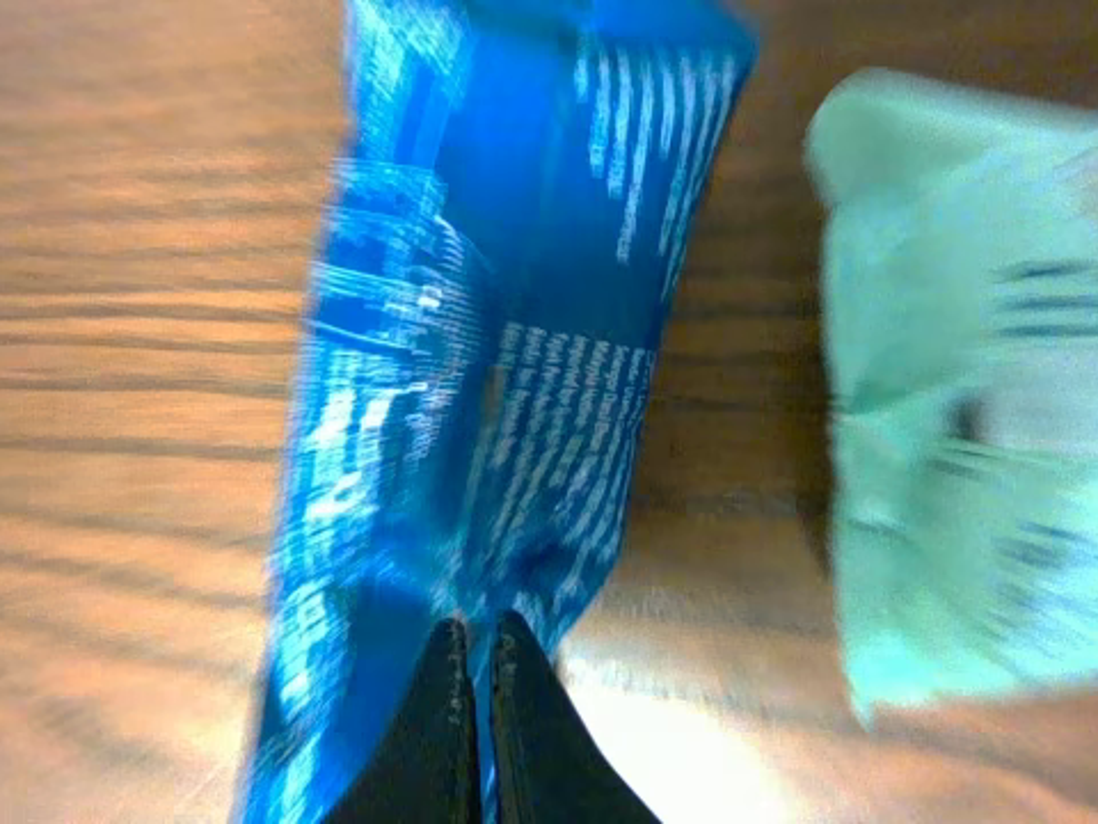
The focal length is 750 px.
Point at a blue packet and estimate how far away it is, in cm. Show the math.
Position in the image: (540, 106)
Edges: (298, 387), (636, 432)
Size in the image = sqrt((636 - 298)**2 + (432 - 387)**2) = 341 px
Real size ~ 6.0 cm
Distance from the camera = focal length * real size / size in the image = 750 * 6.0 / 341 = 13.2 cm
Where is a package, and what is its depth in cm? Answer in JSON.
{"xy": [1012, 239], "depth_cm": 8.2}
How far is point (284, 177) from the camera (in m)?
0.136
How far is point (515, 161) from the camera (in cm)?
12.4
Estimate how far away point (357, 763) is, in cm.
13.2
